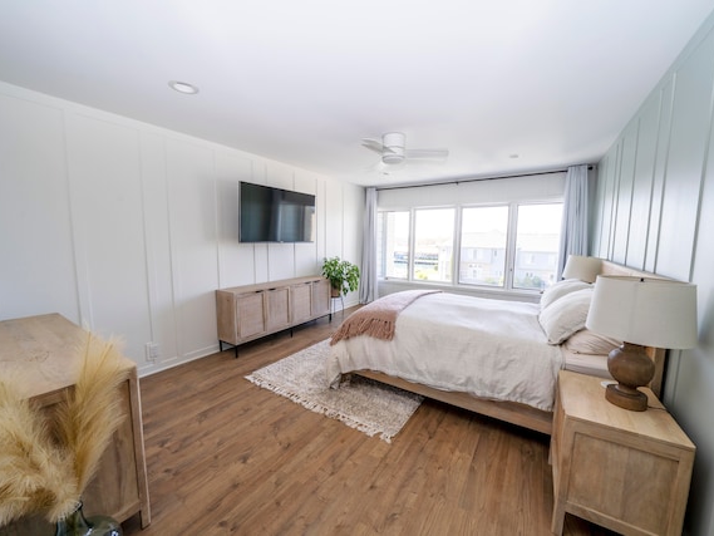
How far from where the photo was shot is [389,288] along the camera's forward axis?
6041 millimetres

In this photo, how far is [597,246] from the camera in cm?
362

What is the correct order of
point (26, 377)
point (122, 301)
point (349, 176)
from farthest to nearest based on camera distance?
1. point (349, 176)
2. point (122, 301)
3. point (26, 377)

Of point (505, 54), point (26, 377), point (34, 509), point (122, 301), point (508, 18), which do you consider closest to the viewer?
point (34, 509)

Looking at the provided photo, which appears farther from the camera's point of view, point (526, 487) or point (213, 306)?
point (213, 306)

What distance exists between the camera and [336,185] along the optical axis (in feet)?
17.2

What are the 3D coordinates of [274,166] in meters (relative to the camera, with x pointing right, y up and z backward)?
(-1.14, 1.40, -4.05)

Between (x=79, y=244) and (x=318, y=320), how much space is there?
3142 millimetres

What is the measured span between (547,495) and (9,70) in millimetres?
4205

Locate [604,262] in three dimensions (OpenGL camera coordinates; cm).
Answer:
(242, 5, -287)

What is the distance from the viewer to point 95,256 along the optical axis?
255 centimetres

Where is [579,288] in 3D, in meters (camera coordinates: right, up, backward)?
(1.95, -0.18, -2.58)

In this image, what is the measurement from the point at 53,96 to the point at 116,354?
8.52ft

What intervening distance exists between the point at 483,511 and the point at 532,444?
2.46 feet

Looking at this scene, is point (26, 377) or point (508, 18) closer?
point (26, 377)

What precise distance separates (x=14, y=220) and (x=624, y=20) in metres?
3.94

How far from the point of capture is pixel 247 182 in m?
3.62

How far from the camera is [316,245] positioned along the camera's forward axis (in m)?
4.95

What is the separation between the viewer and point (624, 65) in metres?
1.77

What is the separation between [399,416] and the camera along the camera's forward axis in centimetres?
233

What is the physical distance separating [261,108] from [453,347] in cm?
244

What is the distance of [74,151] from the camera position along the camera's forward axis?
7.88 feet

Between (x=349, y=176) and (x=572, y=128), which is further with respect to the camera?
(x=349, y=176)
